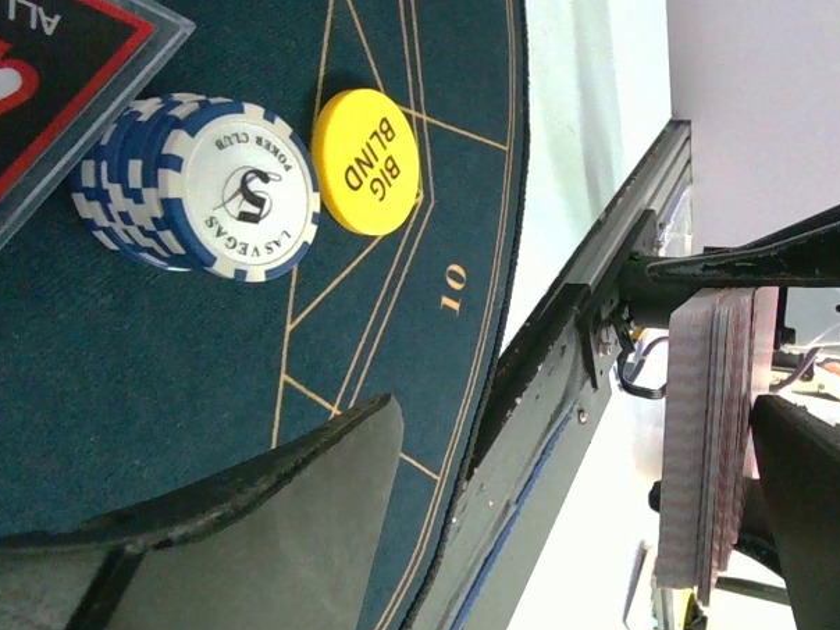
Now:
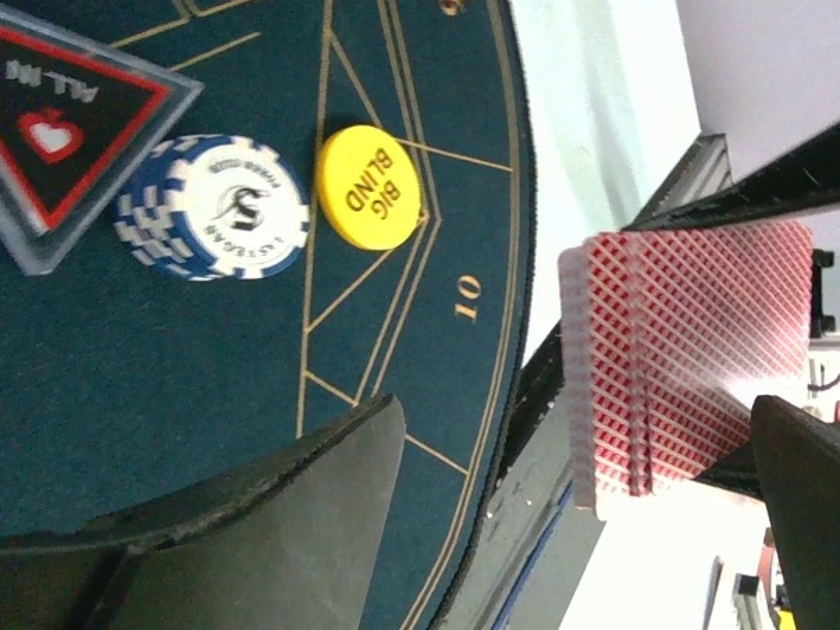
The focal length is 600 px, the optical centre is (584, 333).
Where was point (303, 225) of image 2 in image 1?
[313, 217]
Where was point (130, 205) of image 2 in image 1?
[97, 175]
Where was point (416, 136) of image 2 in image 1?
[418, 105]
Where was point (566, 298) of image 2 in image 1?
[682, 370]
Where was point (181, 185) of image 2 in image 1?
[179, 164]
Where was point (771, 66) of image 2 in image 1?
[747, 59]
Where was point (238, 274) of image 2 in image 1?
[239, 277]
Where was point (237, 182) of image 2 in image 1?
[244, 163]
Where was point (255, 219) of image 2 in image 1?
[262, 208]
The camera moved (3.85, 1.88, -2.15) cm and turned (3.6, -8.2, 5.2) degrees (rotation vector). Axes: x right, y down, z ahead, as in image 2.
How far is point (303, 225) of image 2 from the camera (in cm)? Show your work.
In image 1: (313, 217)
Lens distortion: small
With the camera's turn undone = (313, 217) rotated by (-3.6, 8.2, -5.2) degrees = (405, 280)
Parallax in x = 405 - 303 = 102 px
Pixels from centre = 405 - 584 = -179 px
Depth = (focal length × move right - pixels from centre × move ahead) / parallax = (600 × 3.85 - (-179) × (-2.15)) / 102 = (2310 - 384.85) / 102 = 1925.15 / 102 = 18.9 cm
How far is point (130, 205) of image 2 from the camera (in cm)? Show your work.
In image 1: (97, 175)
Lens distortion: small
With the camera's turn undone = (97, 175) rotated by (-3.6, 8.2, -5.2) degrees = (221, 264)
Parallax in x = 221 - 130 = 91 px
Pixels from centre = 221 - 584 = -363 px
Depth = (focal length × move right - pixels from centre × move ahead) / parallax = (600 × 3.85 - (-363) × (-2.15)) / 91 = (2310 - 780.45) / 91 = 1529.55 / 91 = 16.8 cm
